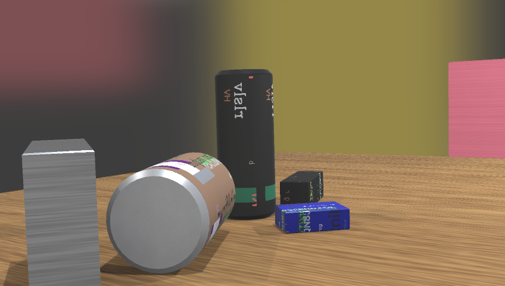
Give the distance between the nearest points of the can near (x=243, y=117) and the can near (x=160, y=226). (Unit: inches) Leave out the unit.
1.8
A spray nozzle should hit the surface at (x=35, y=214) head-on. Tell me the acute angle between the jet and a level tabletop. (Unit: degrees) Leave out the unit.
0
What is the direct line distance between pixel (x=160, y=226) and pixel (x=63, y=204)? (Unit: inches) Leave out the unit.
3.4
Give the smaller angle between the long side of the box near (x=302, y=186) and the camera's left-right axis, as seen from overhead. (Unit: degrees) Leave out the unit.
74
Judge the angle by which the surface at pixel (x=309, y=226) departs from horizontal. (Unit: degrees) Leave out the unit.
90
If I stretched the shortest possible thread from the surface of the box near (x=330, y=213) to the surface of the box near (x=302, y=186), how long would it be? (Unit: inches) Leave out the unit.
2.0
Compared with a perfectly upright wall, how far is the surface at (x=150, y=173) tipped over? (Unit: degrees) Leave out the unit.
43
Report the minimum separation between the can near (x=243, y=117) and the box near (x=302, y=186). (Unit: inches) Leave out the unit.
0.4
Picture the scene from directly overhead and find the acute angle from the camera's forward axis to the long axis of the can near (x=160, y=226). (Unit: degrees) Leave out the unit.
7
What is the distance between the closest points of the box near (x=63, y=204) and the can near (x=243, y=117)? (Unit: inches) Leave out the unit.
6.3
